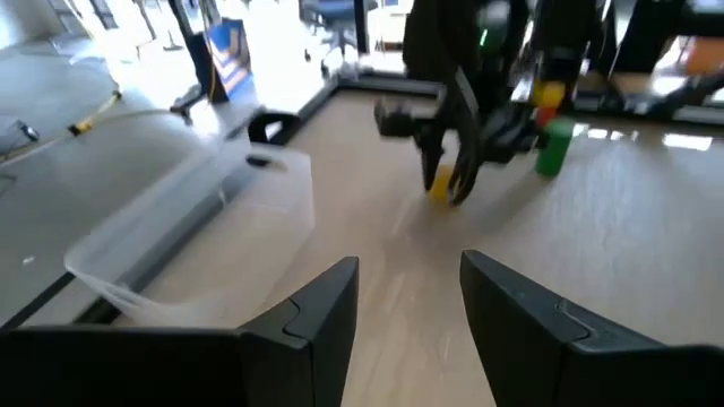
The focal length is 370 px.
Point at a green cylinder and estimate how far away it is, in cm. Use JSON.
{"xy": [559, 129], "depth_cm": 41.7}
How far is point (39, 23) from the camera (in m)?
3.964
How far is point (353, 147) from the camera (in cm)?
53.4
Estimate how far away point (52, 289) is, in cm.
145.5
